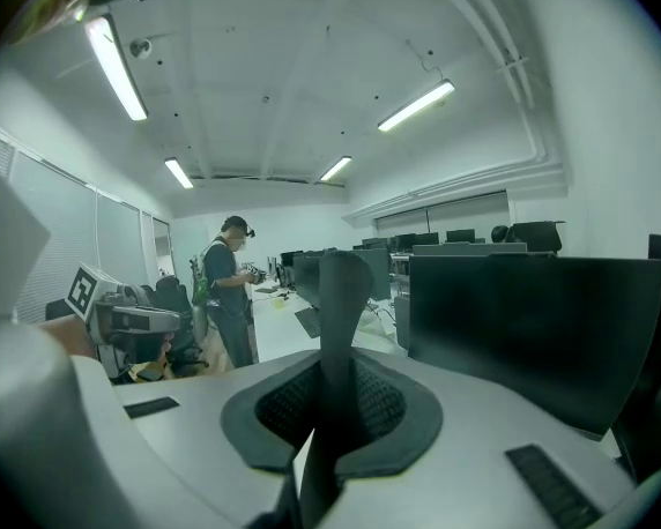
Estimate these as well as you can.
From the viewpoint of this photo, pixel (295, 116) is 2.39 metres away.
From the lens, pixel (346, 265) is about 0.11 metres away.
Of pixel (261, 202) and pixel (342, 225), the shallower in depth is pixel (261, 202).
